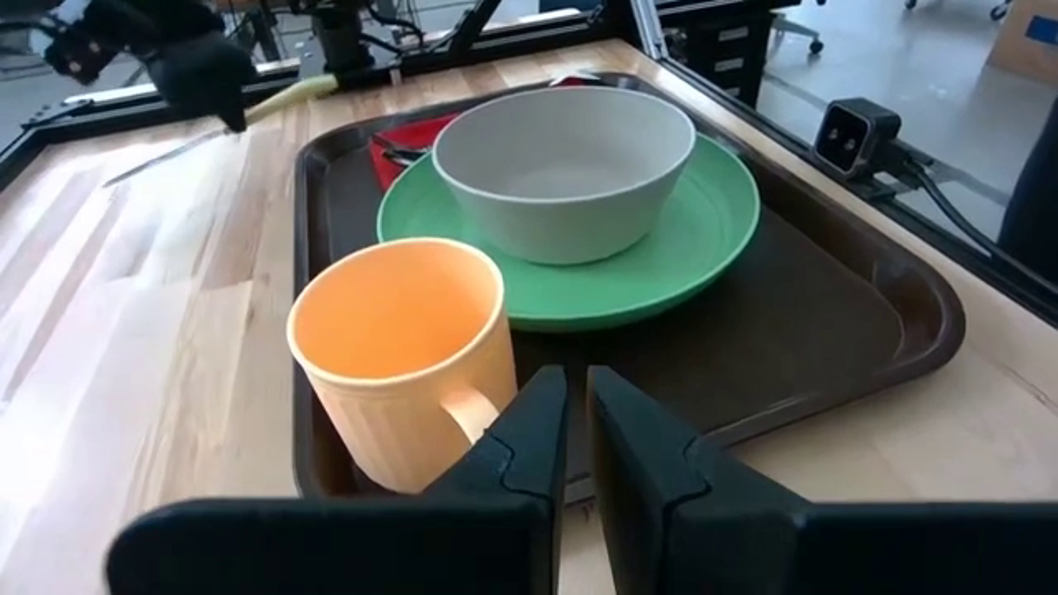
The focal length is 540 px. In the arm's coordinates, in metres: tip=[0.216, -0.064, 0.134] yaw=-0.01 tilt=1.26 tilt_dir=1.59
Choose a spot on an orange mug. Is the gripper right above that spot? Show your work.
Orange mug: at (399, 329)
Going straight down, the gripper lands: below the picture
Gap right in the picture ≈ -0.084 m
Gap up in the picture ≈ 0.123 m
Picture right, in the arm's axes = (cos(yaw), sin(yaw)) = (cos(-0.01), sin(-0.01)) = (1.000, -0.010)
Picture up, in the arm's axes = (-sin(yaw), cos(yaw)) = (0.010, 1.000)
Move = gap right × picture right + gap up × picture up = -0.084 × (1.000, -0.010) + 0.123 × (0.010, 1.000) = (-0.083, 0.124) m
New position = tip + move = (0.216, -0.064) + (-0.083, 0.124) = (0.133, 0.060) m
Distance to move = √((-0.083)² + 0.124²) = 0.149 m
Lined up (within 0.02 m)? 0.149 ≥ 0.02, so no
